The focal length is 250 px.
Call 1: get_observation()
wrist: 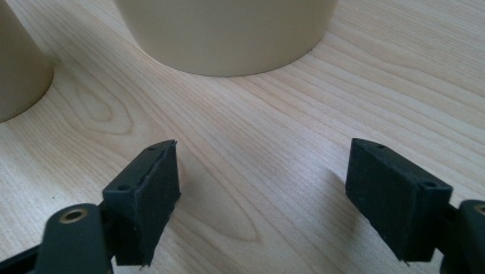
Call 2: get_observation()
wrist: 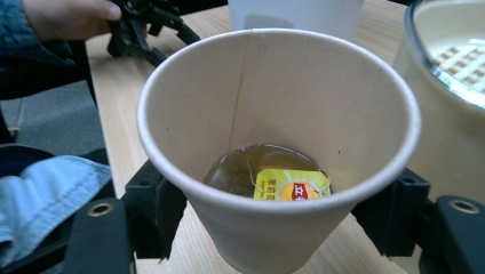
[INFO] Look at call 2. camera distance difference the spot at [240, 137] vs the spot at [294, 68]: 39 mm
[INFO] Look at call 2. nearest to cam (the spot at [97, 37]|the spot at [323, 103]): the spot at [323, 103]
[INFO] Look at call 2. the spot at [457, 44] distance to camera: 152 mm
